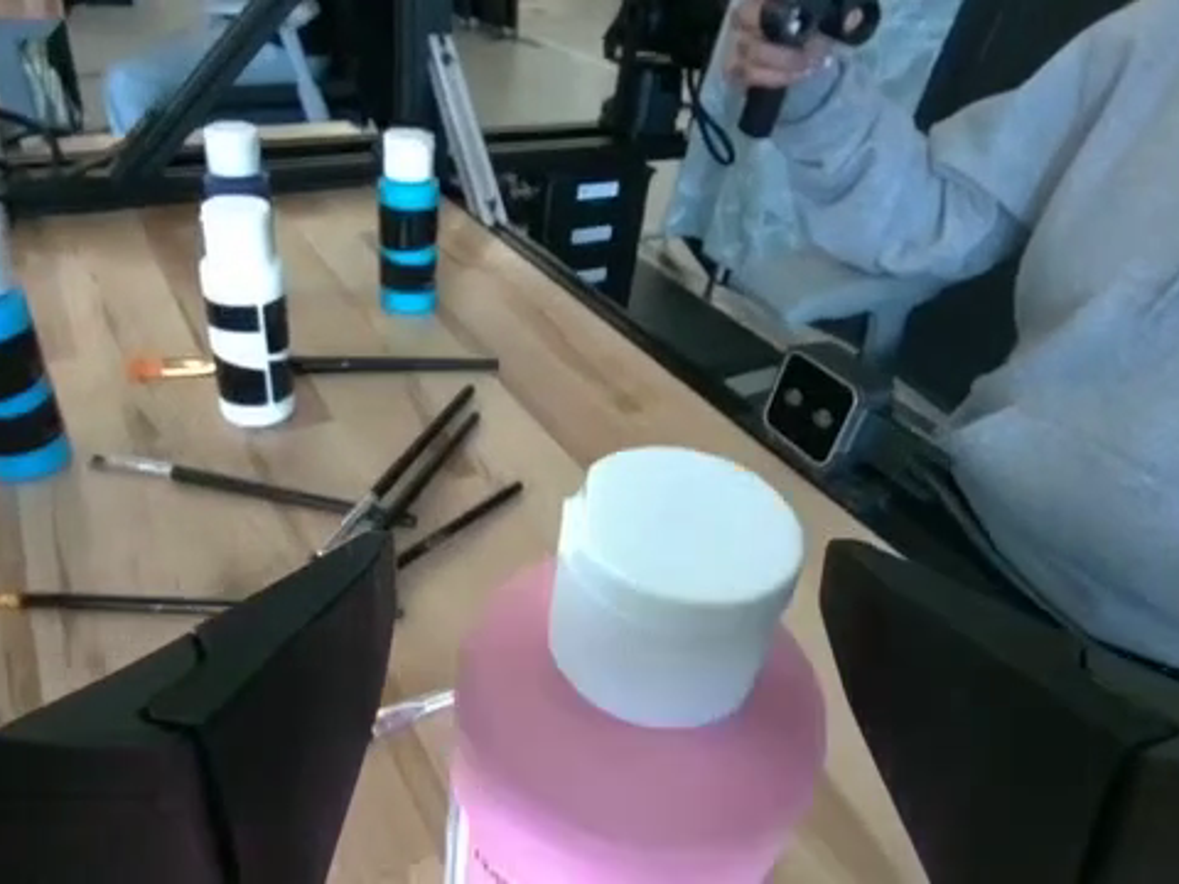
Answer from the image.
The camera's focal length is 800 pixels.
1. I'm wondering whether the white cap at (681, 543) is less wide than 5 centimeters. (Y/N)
Y
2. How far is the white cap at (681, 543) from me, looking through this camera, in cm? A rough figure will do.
9
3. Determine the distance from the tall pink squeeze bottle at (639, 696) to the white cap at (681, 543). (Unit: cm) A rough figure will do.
2
